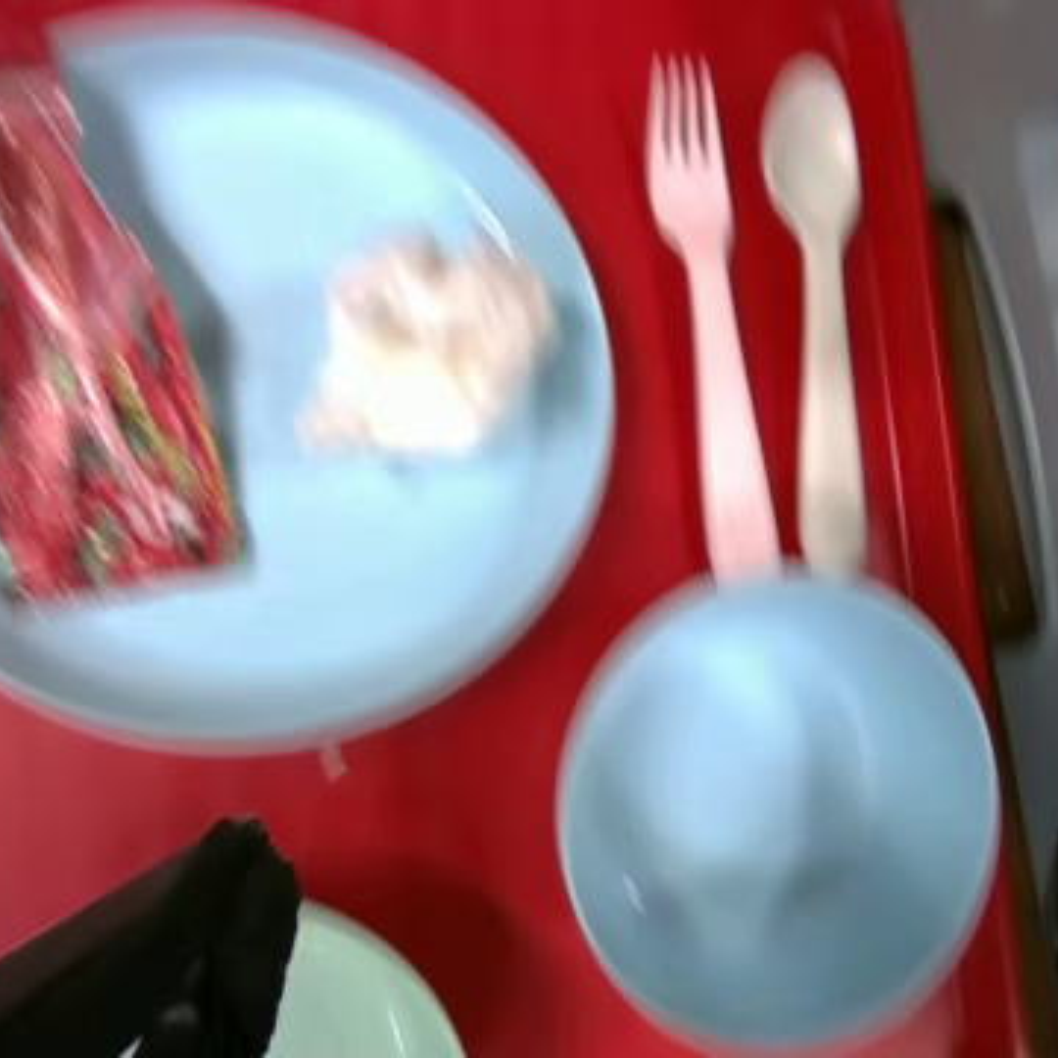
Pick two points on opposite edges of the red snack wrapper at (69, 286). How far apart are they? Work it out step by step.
True size ≈ 12.7 cm
Endpoints: (30, 67), (122, 585)
Apparent size = √((122 − 30)² + (585 − 67)²) = 526 px
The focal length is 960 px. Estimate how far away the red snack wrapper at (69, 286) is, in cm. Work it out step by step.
Distance = focal length × true size ÷ apparent size = 960 × 12.7 ÷ 526 = 23.2 cm
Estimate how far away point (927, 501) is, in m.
0.302
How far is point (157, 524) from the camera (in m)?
0.237
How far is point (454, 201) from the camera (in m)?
0.269
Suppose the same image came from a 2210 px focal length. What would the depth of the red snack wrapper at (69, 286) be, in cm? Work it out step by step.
Distance = focal length × true size ÷ apparent size = 2210 × 12.7 ÷ 526 = 53.4 cm
